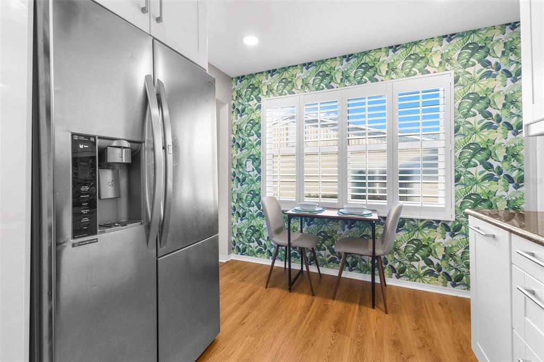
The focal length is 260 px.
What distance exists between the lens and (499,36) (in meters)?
2.42

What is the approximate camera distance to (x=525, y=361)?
113 cm

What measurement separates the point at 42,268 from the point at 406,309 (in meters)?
2.59

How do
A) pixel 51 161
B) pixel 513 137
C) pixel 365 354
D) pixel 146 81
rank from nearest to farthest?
pixel 51 161, pixel 146 81, pixel 365 354, pixel 513 137

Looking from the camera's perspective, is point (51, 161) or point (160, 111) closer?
point (51, 161)

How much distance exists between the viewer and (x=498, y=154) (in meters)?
2.45

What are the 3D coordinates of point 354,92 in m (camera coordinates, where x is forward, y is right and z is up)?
(2.98, 0.93, 1.00)

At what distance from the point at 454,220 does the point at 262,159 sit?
7.27 ft

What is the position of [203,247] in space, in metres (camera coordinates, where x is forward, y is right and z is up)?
(1.64, -0.43, -0.41)

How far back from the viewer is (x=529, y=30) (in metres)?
1.41

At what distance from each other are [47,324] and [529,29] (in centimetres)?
256

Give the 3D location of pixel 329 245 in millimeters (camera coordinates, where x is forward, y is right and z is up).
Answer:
(3137, 679, -767)

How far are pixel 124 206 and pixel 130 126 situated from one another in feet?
1.23

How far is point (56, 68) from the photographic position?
2.98 ft

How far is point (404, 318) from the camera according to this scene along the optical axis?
86.5 inches

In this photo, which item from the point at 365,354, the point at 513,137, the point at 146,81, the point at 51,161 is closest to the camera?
the point at 51,161

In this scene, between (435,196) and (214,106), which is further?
(435,196)

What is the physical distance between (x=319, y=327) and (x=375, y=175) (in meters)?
1.64

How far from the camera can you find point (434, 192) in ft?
8.70

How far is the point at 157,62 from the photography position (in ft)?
4.33

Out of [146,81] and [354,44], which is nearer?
[146,81]

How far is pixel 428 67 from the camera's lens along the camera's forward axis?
268 cm

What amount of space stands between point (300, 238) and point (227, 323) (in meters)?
1.12
